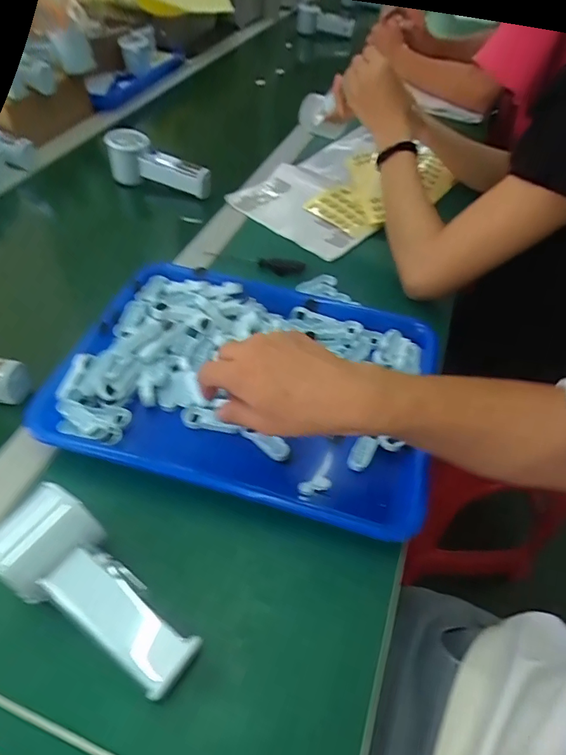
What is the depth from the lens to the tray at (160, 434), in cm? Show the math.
Edges: (30, 401), (424, 515)
Real span parallel to the image plane: about 38.6 cm
Apparent span = sqrt((424 - 30)^2 + (515 - 401)^2) = 410 px
Focal length: about 460 px
Distance = focal length * real span / apparent span = 460 * 38.6 / 410 = 43.3 cm
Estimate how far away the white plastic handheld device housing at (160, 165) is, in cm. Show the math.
Edges: (107, 153), (210, 172)
Real span parallel to the image plane: about 14.8 cm
Apparent span = sqrt((210 - 107)^2 + (172 - 153)^2) = 105 px
Distance = focal length * real span / apparent span = 460 * 14.8 / 105 = 64.8 cm
